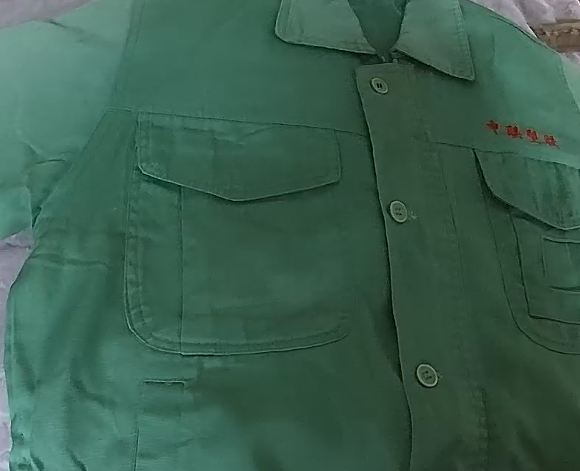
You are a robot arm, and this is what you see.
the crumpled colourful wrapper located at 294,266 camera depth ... Not in the image.
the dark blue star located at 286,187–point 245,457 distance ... Not in view.
